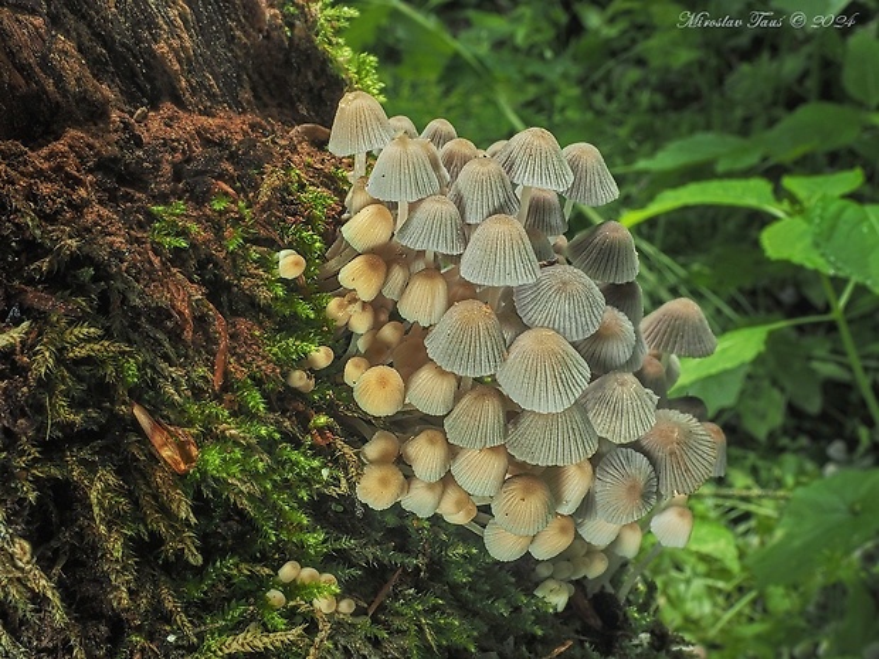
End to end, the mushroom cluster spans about 6.8 cm.
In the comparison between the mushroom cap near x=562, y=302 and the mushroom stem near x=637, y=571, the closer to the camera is the mushroom cap.
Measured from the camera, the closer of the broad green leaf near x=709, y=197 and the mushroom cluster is the mushroom cluster.
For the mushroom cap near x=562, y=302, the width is 1.2 cm.
